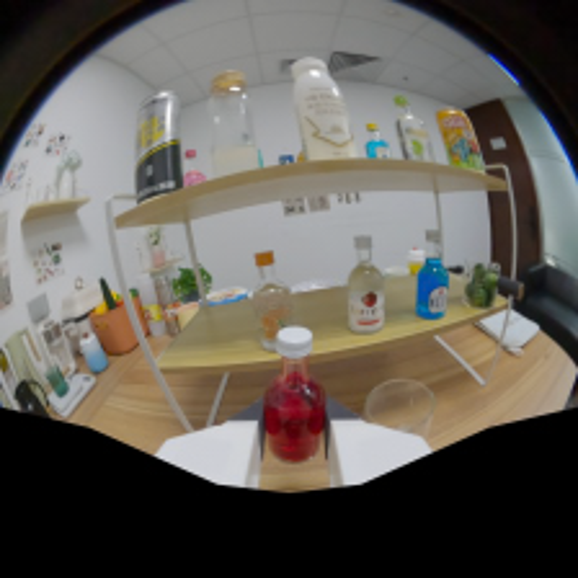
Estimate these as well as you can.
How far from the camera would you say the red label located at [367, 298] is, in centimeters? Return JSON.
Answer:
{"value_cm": 20.8}
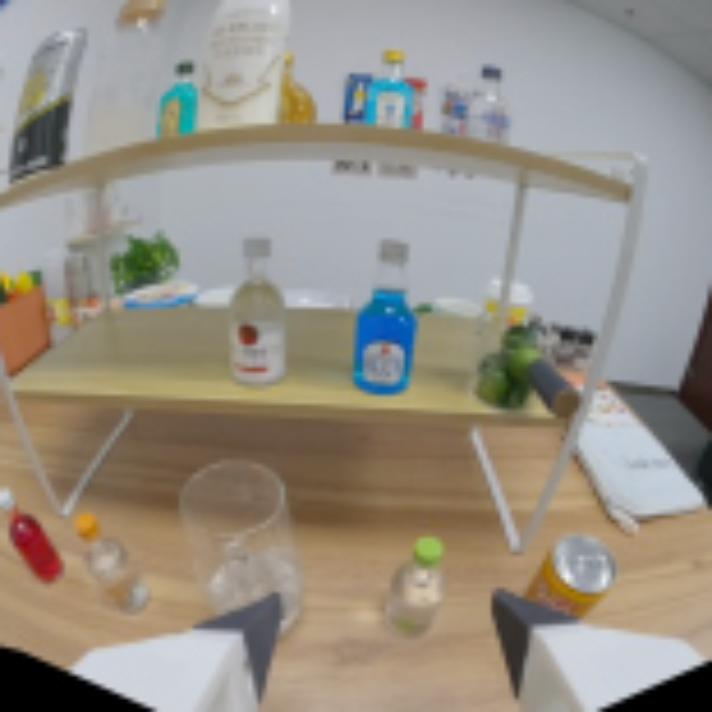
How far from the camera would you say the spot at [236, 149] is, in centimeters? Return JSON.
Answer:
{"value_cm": 21.3}
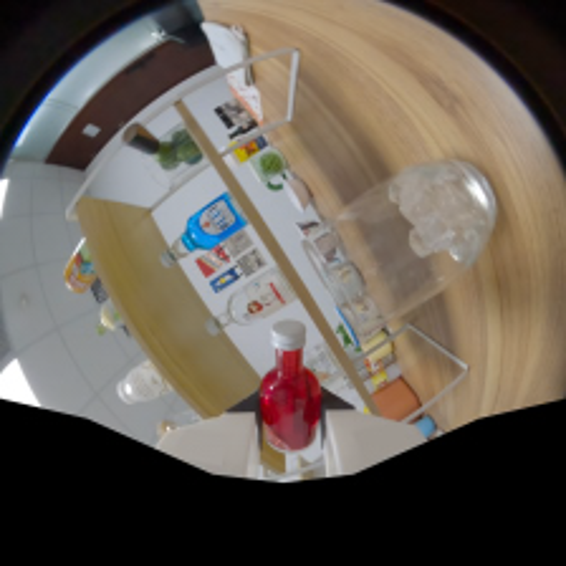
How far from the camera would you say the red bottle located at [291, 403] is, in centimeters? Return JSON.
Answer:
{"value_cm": 9.7}
